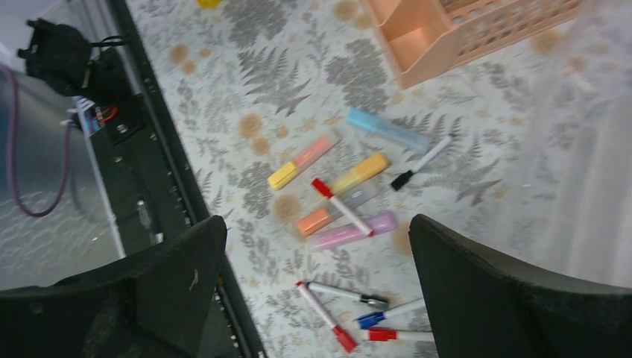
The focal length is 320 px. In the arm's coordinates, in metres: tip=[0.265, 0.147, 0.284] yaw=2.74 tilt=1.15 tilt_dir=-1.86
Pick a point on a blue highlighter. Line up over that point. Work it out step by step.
Blue highlighter: at (361, 119)
Going straight down, the gripper lands at: (376, 252)
Gap right in the image ~ -0.010 m
Gap up in the image ~ 0.176 m
Image right, in the arm's axes = (cos(yaw), sin(yaw)) = (cos(2.74), sin(2.74)) = (-0.920, 0.391)
Image up, in the arm's axes = (-sin(yaw), cos(yaw)) = (-0.391, -0.920)
Move = gap right * image right + gap up * image up = -0.010 * (-0.920, 0.391) + 0.176 * (-0.391, -0.920) = (-0.060, -0.166) m
Target = tip + move = (0.265, 0.147) + (-0.060, -0.166) = (0.205, -0.019) m
Length of the move = sqrt((-0.060)**2 + (-0.166)**2) = 0.177 m
Lined up before moving (within 0.02 m)? 0.177 >= 0.02, so no
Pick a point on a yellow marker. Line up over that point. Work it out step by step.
Yellow marker: at (365, 171)
Going straight down, the gripper lands at: (376, 252)
Gap right in the image ~ -0.007 m
Gap up in the image ~ 0.103 m
Image right, in the arm's axes = (cos(yaw), sin(yaw)) = (cos(2.74), sin(2.74)) = (-0.920, 0.391)
Image up, in the arm's axes = (-sin(yaw), cos(yaw)) = (-0.391, -0.920)
Move = gap right * image right + gap up * image up = -0.007 * (-0.920, 0.391) + 0.103 * (-0.391, -0.920) = (-0.034, -0.097) m
Target = tip + move = (0.265, 0.147) + (-0.034, -0.097) = (0.231, 0.050) m
Length of the move = sqrt((-0.034)**2 + (-0.097)**2) = 0.103 m
Lined up before moving (within 0.02 m)? 0.103 >= 0.02, so no
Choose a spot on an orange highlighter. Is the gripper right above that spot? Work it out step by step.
Orange highlighter: at (328, 139)
Going straight down, the gripper lands at: (376, 252)
Gap right in the image ~ -0.058 m
Gap up in the image ~ 0.156 m
Image right, in the arm's axes = (cos(yaw), sin(yaw)) = (cos(2.74), sin(2.74)) = (-0.920, 0.391)
Image up, in the arm's axes = (-sin(yaw), cos(yaw)) = (-0.391, -0.920)
Move = gap right * image right + gap up * image up = -0.058 * (-0.920, 0.391) + 0.156 * (-0.391, -0.920) = (-0.008, -0.166) m
Target = tip + move = (0.265, 0.147) + (-0.008, -0.166) = (0.257, -0.019) m
Length of the move = sqrt((-0.008)**2 + (-0.166)**2) = 0.166 m
Lined up (within 0.02 m)? 0.166 >= 0.02, so no
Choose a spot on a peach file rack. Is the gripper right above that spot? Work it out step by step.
Peach file rack: at (437, 33)
Going straight down, the gripper lands at: (376, 252)
Gap right in the image ~ 0.096 m
Gap up in the image ~ 0.265 m
Image right, in the arm's axes = (cos(yaw), sin(yaw)) = (cos(2.74), sin(2.74)) = (-0.920, 0.391)
Image up, in the arm's axes = (-sin(yaw), cos(yaw)) = (-0.391, -0.920)
Move = gap right * image right + gap up * image up = 0.096 * (-0.920, 0.391) + 0.265 * (-0.391, -0.920) = (-0.192, -0.206) m
Target = tip + move = (0.265, 0.147) + (-0.192, -0.206) = (0.073, -0.059) m
Length of the move = sqrt((-0.192)**2 + (-0.206)**2) = 0.282 m
Lined up (within 0.02 m)? 0.282 >= 0.02, so no
